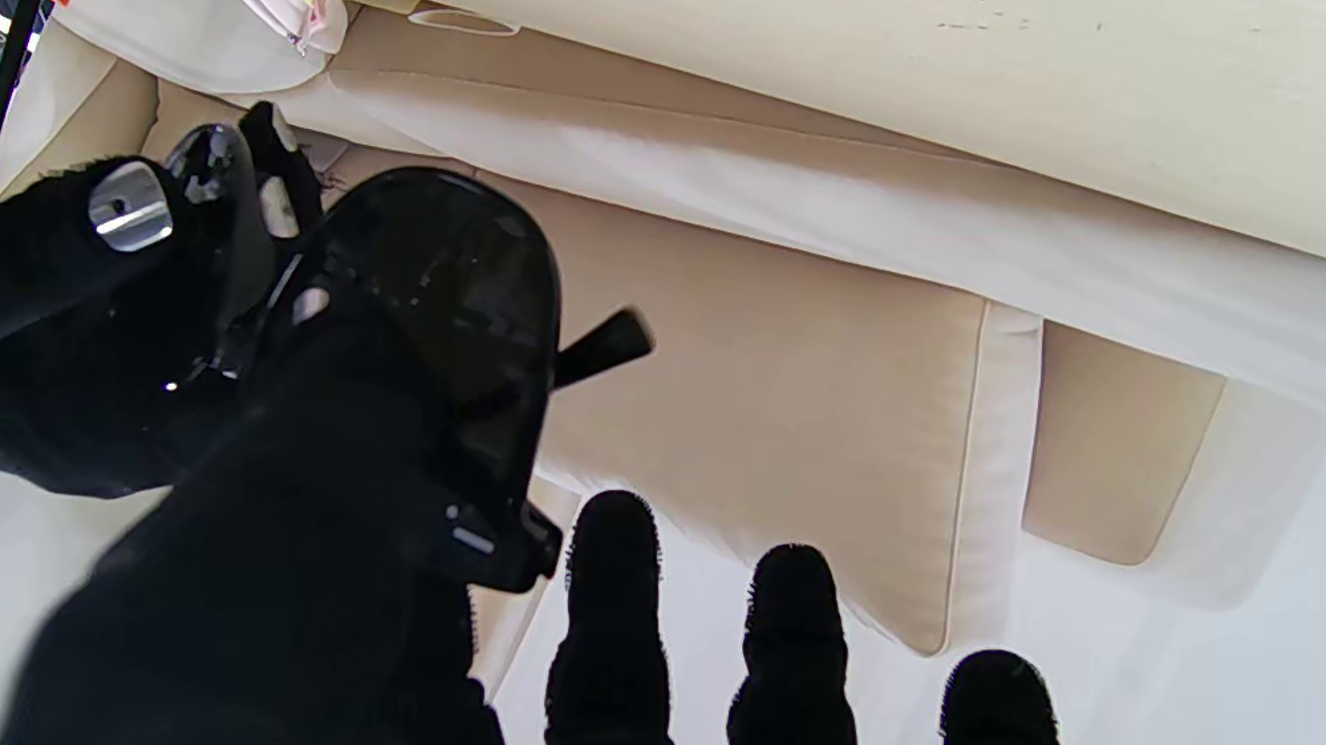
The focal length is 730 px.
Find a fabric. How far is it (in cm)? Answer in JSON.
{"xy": [814, 424], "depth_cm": 47.3}
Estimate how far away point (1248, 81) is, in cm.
26.2
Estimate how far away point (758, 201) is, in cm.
47.8
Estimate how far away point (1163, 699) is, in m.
0.406
